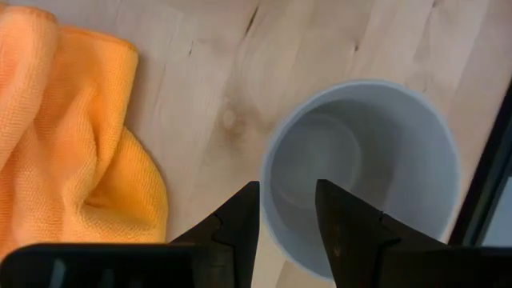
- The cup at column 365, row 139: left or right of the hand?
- right
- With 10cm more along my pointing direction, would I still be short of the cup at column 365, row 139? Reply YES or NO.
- NO
